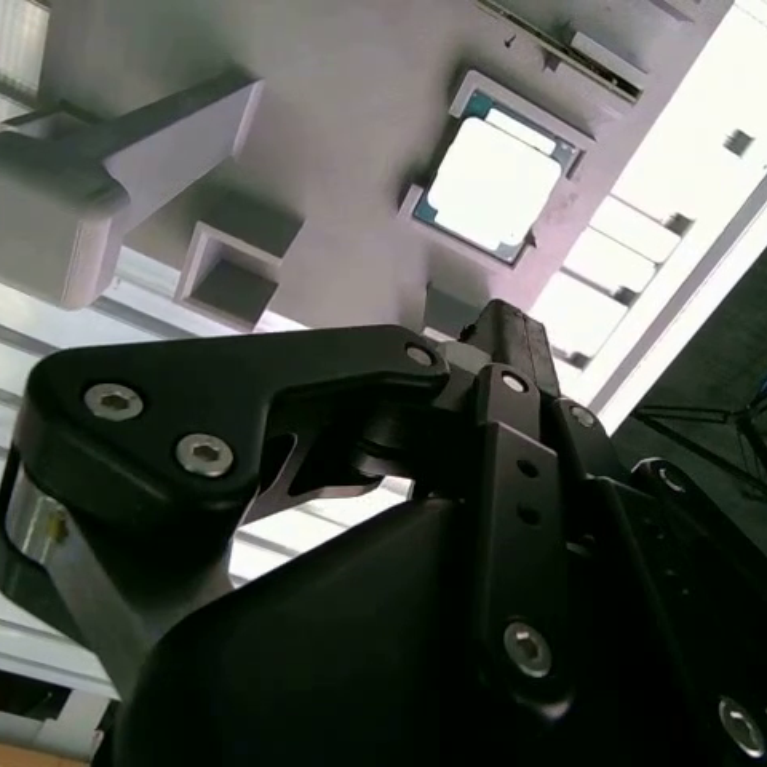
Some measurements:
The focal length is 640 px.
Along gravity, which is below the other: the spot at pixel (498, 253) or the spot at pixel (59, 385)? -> the spot at pixel (498, 253)
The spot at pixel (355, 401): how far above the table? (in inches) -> about 7.1 in
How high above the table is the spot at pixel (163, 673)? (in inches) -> about 9.2 in
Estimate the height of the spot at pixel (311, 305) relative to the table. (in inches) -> about 0.0 in
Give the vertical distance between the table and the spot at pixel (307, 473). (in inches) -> about 7.3 in
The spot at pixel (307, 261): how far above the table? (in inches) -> about 0.0 in
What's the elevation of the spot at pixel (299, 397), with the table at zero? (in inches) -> about 7.4 in
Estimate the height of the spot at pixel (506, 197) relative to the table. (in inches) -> about 0.8 in
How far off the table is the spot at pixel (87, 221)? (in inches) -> about 5.5 in
